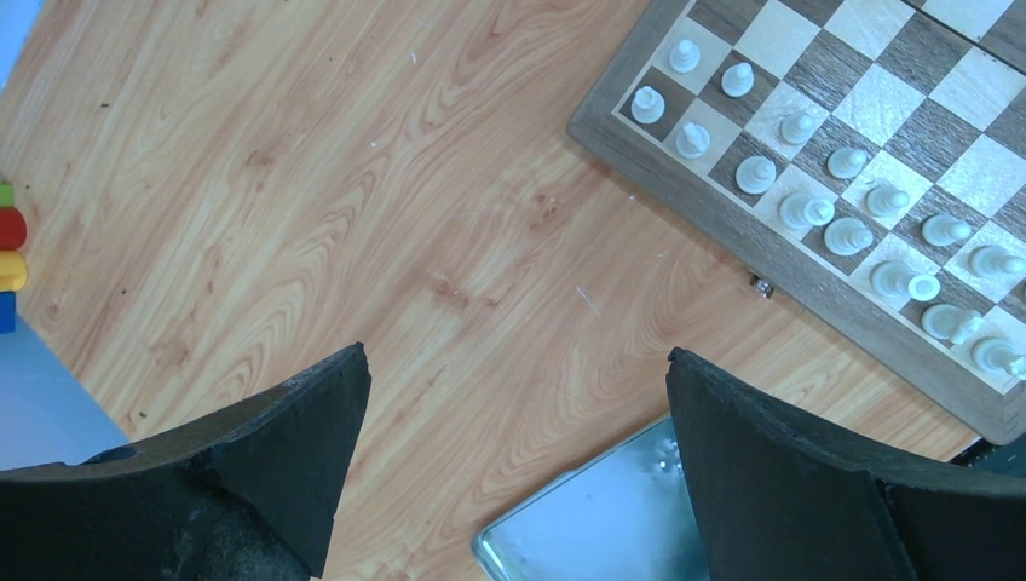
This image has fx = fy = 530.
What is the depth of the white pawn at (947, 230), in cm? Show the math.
Actual size ≈ 2.2 cm
Edges: (921, 230), (970, 230)
Size in pixels = 970 - 921 = 49 px
Depth = focal length · actual size / size in pixels = 530 · 2.2 / 49 = 23.8 cm
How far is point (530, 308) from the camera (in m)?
0.352
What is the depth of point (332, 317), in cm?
39.5
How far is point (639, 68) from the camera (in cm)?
29.0
